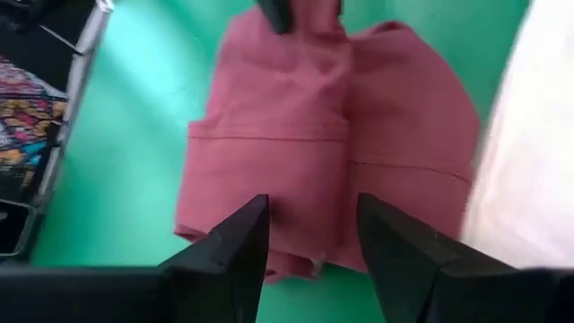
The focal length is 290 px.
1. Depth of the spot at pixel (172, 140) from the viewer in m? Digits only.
0.220
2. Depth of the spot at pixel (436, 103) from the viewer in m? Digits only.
0.127
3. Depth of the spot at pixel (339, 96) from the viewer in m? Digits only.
0.121
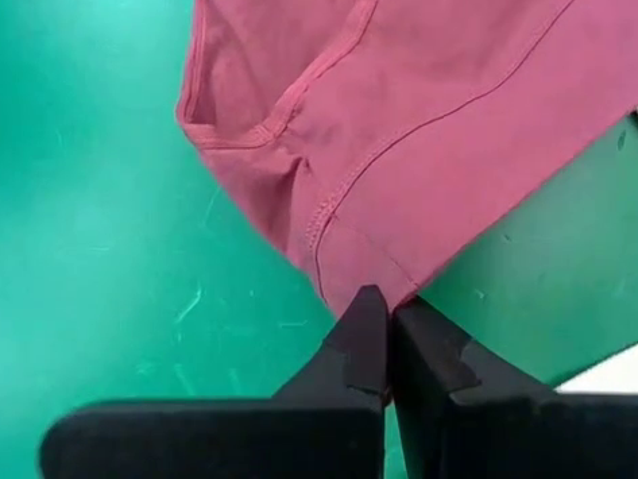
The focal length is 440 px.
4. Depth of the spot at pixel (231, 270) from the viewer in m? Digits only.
0.168
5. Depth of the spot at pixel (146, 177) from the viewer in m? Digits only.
0.179
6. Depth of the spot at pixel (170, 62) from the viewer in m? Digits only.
0.180
